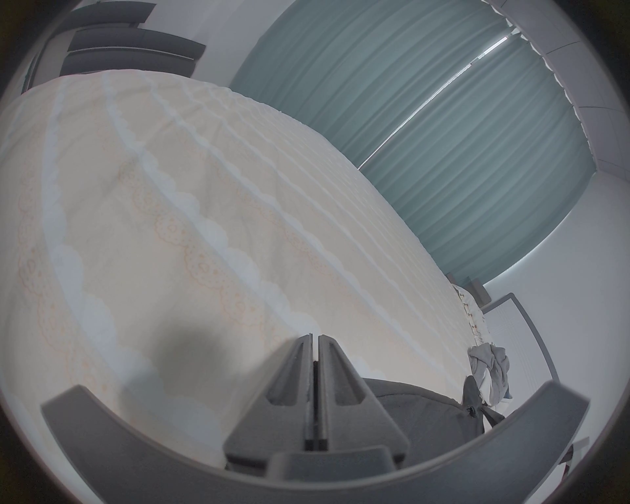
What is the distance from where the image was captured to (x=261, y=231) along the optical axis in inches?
5.08

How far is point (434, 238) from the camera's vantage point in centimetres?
137.6

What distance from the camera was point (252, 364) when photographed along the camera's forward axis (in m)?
0.072

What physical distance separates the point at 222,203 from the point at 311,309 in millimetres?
104

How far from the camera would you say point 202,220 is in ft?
0.322

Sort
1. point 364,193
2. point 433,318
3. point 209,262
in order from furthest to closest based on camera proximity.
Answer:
point 364,193 → point 433,318 → point 209,262

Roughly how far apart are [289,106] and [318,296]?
191.2 cm

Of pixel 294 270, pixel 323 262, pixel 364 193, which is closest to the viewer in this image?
pixel 294 270

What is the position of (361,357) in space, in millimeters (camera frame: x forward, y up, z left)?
(122, -85, -38)

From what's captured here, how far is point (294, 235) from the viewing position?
0.155 meters

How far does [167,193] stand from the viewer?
0.088 meters

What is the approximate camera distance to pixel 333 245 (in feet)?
0.632

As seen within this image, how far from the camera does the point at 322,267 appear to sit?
155 millimetres

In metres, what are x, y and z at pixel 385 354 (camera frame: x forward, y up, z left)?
(0.142, -0.098, -0.068)

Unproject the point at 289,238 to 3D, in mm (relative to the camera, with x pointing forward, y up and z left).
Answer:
(148, 12, 22)

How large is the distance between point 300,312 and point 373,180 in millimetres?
1518

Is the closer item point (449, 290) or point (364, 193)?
point (364, 193)

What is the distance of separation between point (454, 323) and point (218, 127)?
31.63 inches

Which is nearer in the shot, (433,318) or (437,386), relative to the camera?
(437,386)

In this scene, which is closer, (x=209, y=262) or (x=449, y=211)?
(x=209, y=262)

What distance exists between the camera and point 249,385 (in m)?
0.065

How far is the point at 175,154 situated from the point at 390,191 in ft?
5.045

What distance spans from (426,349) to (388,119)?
158.7 cm
